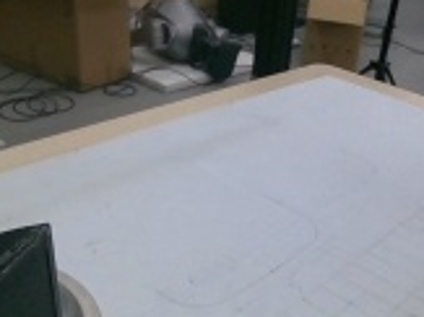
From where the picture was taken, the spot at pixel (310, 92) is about 717 mm away.
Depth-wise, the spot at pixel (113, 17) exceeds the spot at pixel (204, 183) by 1792 mm.
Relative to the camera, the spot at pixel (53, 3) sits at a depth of 2189 mm.
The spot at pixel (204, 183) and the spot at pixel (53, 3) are 1886 mm apart.
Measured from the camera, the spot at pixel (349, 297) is 355 mm away.
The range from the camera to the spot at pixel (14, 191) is 451 mm.
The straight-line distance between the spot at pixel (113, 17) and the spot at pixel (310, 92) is 1694 mm.
